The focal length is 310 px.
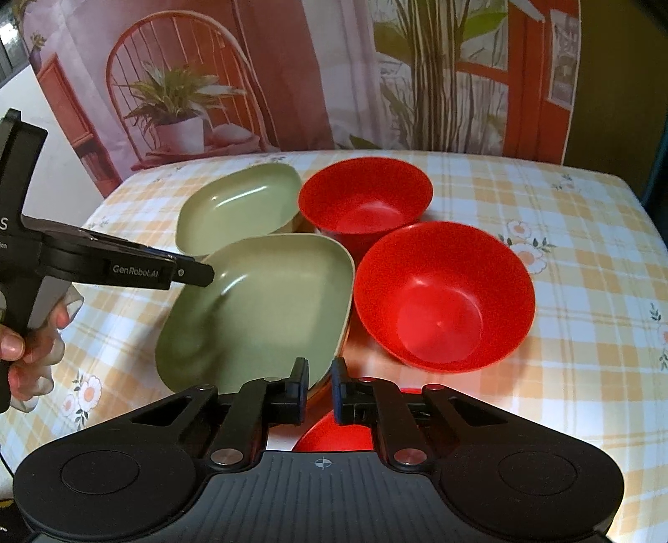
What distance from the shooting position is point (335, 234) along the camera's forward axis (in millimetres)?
221

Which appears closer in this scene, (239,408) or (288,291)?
(239,408)

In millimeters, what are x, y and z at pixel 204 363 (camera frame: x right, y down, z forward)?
(-80, 50, 205)

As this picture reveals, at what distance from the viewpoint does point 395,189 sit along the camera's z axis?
287 millimetres

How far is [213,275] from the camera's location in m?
0.228

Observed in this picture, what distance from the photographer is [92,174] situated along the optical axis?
759mm

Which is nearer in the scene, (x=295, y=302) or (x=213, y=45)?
(x=295, y=302)

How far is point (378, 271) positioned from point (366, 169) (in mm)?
134

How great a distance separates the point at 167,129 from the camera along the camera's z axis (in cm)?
56.0

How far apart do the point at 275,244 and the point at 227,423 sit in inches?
7.21

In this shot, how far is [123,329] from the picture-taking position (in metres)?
0.285

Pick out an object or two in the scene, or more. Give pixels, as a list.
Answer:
- red dish [334,436]

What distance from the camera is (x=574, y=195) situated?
0.905 ft

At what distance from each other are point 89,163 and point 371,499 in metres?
1.082

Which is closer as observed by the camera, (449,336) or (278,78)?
(449,336)

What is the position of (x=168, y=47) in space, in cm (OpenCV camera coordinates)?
(-27.7, -45.1, 39.2)

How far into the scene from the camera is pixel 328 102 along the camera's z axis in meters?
0.439

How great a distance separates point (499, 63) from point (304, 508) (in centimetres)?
48.5
